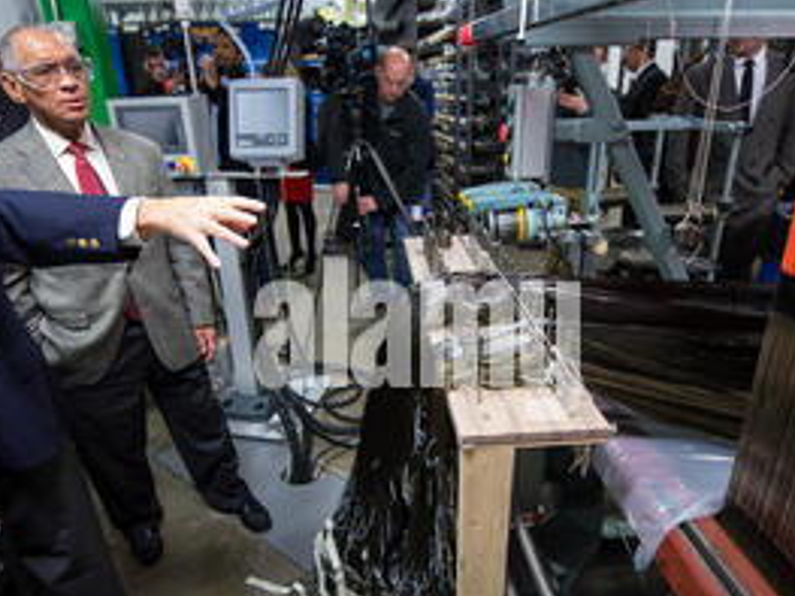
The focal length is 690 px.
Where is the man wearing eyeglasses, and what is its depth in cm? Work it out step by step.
Location: (116, 304)
Endpoints: (31, 25), (158, 558)
Apparent size = √((158 − 31)² + (558 − 25)²) = 548 px
Actual size ≈ 162.9 cm
Depth = focal length × actual size / apparent size = 690 × 162.9 / 548 = 205.1 cm
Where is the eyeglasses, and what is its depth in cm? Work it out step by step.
Location: (55, 74)
Endpoints: (13, 77), (95, 68)
Apparent size = √((95 − 13)² + (77 − 68)²) = 82 px
Actual size ≈ 21.0 cm
Depth = focal length × actual size / apparent size = 690 × 21.0 / 82 = 176.7 cm
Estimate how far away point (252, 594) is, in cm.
221.8
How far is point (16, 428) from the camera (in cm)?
155.7
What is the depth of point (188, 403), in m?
2.301
